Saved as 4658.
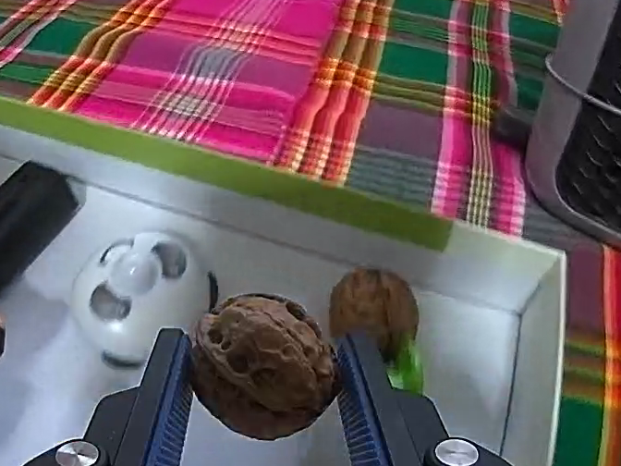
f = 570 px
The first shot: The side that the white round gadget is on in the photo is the left.
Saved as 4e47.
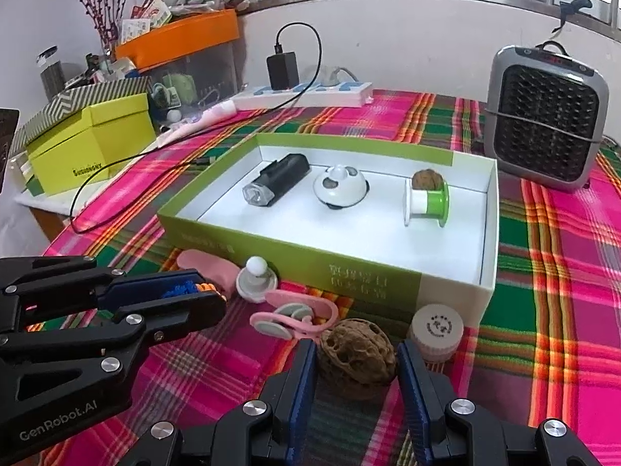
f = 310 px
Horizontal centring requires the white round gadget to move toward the left.
